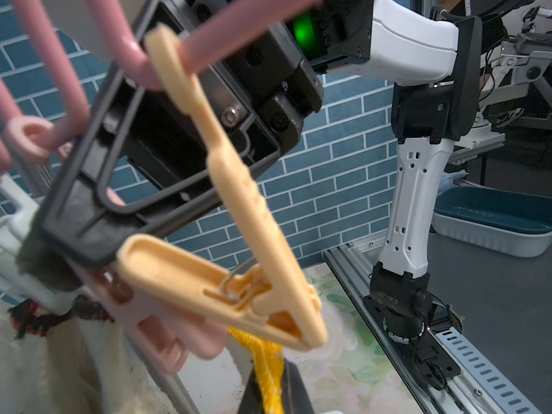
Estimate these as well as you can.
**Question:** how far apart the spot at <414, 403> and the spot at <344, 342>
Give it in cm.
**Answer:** 14

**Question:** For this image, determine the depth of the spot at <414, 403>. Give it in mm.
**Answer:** 378

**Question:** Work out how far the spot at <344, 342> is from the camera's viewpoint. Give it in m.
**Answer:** 0.49

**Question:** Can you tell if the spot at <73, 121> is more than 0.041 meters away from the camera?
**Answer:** yes

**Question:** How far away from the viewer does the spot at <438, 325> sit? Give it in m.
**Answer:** 0.47

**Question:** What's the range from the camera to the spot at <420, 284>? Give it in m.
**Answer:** 0.41

